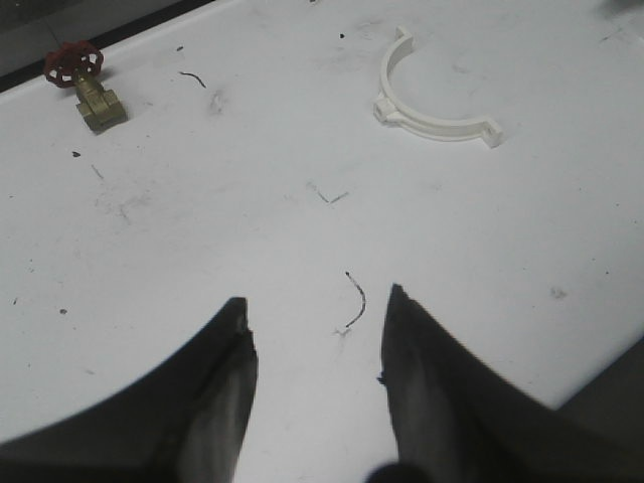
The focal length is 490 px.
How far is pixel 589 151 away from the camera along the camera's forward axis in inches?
16.16

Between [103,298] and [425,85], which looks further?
[425,85]

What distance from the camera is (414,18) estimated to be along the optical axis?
0.500 meters

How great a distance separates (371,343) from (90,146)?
295mm

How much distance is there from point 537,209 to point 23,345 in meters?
0.389

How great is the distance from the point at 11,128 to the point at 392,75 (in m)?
0.349

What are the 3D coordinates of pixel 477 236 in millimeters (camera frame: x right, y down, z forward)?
(117, 14, 375)

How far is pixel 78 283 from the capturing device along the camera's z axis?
36.9cm

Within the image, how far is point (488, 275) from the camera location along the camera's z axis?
35.9 centimetres

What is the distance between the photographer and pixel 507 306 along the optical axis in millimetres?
346

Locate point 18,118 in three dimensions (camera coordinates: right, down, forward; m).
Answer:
(-0.276, -0.092, 0.452)

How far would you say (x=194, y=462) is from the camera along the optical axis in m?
0.072

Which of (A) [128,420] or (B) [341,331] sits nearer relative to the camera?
(A) [128,420]

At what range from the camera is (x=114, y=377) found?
0.333 metres

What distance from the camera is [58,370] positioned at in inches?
13.25

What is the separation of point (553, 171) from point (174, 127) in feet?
1.064

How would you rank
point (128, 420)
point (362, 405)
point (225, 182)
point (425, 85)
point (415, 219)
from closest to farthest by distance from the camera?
point (128, 420) → point (362, 405) → point (415, 219) → point (225, 182) → point (425, 85)

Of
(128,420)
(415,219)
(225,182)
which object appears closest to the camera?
(128,420)

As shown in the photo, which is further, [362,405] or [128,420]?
[362,405]

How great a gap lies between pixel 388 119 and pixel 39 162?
301 millimetres

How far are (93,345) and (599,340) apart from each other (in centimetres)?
34.4

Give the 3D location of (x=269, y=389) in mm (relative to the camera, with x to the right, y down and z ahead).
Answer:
(-35, 112, 325)

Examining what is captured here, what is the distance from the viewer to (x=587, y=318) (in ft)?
1.115
